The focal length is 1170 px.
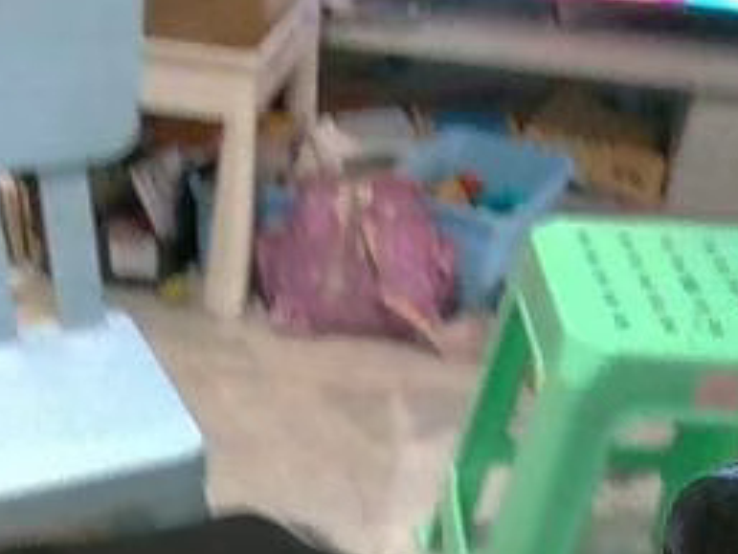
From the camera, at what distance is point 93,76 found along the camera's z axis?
106.3 centimetres

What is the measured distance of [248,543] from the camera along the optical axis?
36.3 cm

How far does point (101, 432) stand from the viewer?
0.98 meters

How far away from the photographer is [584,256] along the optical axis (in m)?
1.07

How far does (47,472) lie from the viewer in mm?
929

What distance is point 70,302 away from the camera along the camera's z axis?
112.7cm

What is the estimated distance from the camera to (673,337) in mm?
965
